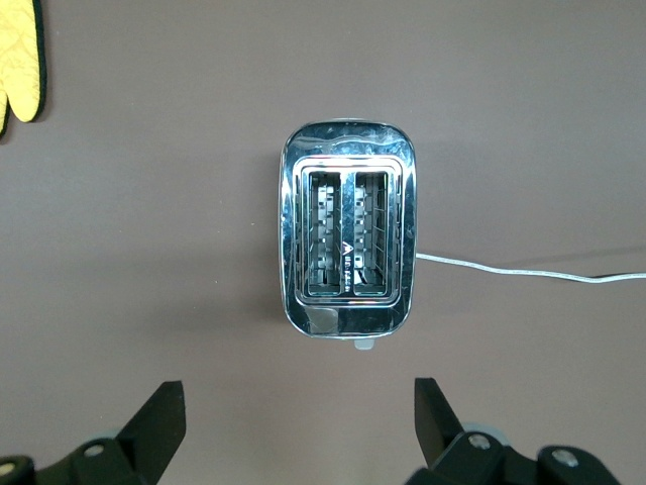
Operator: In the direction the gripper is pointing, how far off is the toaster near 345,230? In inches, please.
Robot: 11 inches
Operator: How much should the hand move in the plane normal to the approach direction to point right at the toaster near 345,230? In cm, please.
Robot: right: 4 centimetres and up: 4 centimetres
